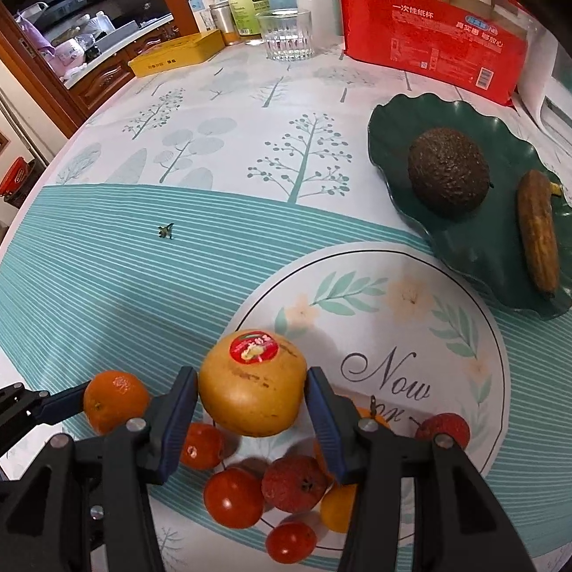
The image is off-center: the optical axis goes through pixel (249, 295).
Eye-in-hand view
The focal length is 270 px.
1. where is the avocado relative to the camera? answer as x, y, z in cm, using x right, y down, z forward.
(11.9, -7.7, 11.7)
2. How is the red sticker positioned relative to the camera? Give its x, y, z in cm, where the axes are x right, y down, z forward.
(0.1, 1.9, 10.9)
